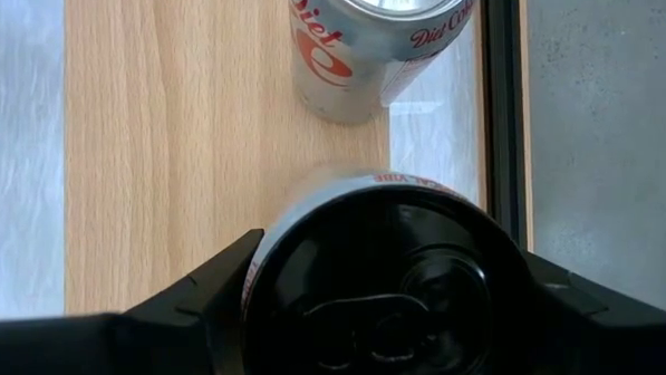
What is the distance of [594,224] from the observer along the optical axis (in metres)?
1.107

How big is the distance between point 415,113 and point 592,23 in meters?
1.211

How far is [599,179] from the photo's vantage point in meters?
1.110

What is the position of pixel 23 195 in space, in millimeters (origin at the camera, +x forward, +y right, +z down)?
(256, -223, 6)

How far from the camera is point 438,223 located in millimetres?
74

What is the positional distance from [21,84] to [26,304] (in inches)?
6.25

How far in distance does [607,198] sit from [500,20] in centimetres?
110.9

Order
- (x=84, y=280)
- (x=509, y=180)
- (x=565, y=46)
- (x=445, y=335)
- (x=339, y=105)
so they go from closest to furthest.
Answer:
(x=445, y=335) → (x=339, y=105) → (x=84, y=280) → (x=509, y=180) → (x=565, y=46)

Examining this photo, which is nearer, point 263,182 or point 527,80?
point 263,182

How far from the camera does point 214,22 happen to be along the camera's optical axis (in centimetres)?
22.7

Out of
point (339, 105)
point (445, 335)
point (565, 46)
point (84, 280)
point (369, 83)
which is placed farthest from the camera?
point (565, 46)

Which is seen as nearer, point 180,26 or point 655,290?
point 180,26

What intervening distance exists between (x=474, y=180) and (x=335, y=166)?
0.401 feet

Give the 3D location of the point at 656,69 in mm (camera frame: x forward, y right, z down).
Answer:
(1137, 1015, -369)

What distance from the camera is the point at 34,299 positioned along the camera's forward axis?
0.254 meters

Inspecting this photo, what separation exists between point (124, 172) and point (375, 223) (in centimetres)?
20.1

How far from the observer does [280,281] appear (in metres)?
0.071

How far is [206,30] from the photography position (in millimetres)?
227

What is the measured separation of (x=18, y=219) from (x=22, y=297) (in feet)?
0.184

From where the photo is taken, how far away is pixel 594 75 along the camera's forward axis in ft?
3.666

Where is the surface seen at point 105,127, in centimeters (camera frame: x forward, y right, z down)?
(21.8, -13.9, -3.7)

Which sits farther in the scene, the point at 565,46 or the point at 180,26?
the point at 565,46

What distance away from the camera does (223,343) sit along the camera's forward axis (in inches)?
2.69
